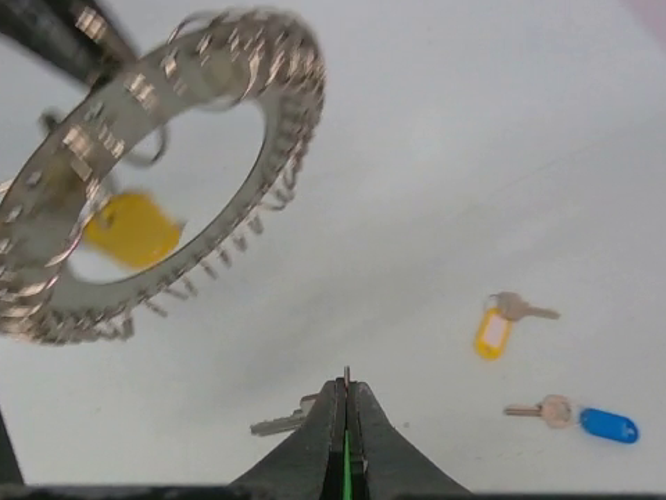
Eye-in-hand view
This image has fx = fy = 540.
To place the yellow-tagged key at x=491, y=338 at the blue-tagged key at x=609, y=425, which direction across the image would it travel, left or right?
[A] left
[B] right
=> B
Regarding the picture, is the blue-tagged key at x=609, y=425 down or up from the yellow-tagged key at x=491, y=338?
[A] up
[B] down
=> B
Is 0.42 metres of forward travel too little to carry the fingertips to the point where they line up with the yellow-tagged key at x=491, y=338?
[A] Yes
[B] No
=> B
